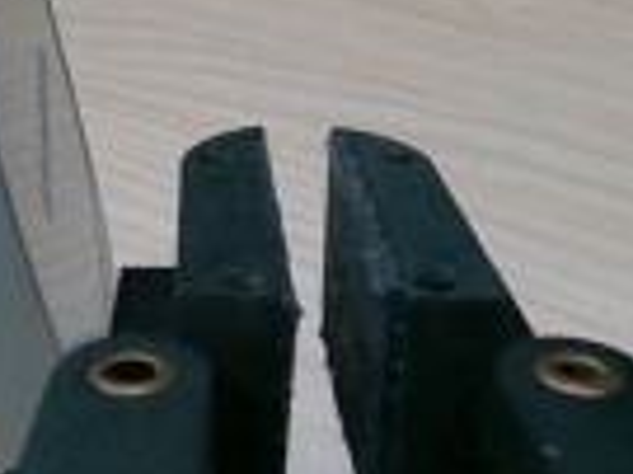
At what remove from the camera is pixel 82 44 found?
15.45 inches

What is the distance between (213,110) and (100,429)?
0.956ft

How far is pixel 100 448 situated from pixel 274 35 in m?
0.325

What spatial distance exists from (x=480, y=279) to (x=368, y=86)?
271 mm

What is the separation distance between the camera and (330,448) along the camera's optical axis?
25.1 centimetres

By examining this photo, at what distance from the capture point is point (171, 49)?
0.380 metres

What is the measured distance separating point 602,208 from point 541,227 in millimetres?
18

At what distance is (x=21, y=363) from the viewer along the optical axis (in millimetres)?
84

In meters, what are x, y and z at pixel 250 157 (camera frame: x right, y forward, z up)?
(-0.007, 0.105, 0.008)

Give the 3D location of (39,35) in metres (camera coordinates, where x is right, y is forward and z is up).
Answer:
(-0.036, 0.129, 0.026)

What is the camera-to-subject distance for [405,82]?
345mm

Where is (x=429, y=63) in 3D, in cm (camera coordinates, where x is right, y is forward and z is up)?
(3.8, 34.9, 5.9)

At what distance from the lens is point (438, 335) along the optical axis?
79 mm

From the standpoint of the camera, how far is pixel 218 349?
0.078 m

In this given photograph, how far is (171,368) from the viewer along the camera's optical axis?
71 mm

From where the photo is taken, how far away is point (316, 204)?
309 mm
